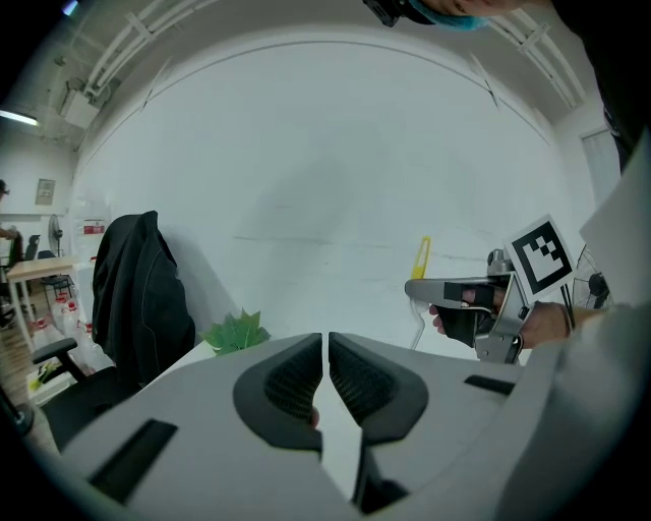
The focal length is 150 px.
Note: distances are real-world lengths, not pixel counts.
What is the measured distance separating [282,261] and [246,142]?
0.488 m

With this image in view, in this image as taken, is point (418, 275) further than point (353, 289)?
No

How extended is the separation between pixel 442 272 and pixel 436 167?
39.3 centimetres

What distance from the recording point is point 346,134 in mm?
459

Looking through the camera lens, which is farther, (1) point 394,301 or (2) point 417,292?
(1) point 394,301

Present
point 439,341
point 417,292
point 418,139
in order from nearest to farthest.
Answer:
point 417,292 → point 418,139 → point 439,341

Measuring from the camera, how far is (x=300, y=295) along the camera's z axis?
519mm

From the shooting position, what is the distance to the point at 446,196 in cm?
46.0

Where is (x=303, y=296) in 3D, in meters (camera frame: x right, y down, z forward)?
(-0.078, 0.130, 0.519)

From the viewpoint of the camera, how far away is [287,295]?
52.2cm

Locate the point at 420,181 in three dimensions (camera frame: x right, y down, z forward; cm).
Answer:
(33.4, -27.4, 46.1)

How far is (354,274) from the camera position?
502 millimetres

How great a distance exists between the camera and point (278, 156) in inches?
18.76

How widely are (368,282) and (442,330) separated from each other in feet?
1.081

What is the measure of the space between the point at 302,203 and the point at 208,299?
21.92 inches

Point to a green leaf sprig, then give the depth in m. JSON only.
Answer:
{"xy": [232, 331], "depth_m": 0.362}

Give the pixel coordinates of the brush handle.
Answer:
(422, 255)

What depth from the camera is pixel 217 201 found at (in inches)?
19.76

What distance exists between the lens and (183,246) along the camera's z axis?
0.528 metres
